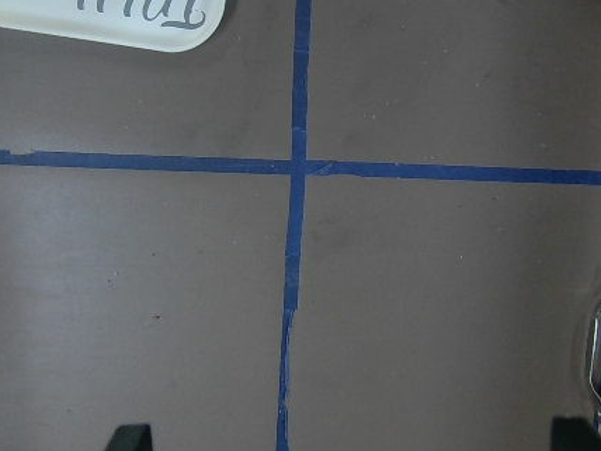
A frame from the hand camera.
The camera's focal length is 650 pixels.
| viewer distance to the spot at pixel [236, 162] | 17 inches. |
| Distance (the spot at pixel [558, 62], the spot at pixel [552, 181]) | 3 inches. |
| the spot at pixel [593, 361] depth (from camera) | 19 inches. |
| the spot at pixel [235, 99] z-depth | 17 inches. |
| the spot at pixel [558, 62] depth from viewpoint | 17 inches. |
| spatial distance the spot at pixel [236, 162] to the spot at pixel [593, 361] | 12 inches. |
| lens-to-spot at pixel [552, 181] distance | 18 inches. |
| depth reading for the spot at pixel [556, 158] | 18 inches. |
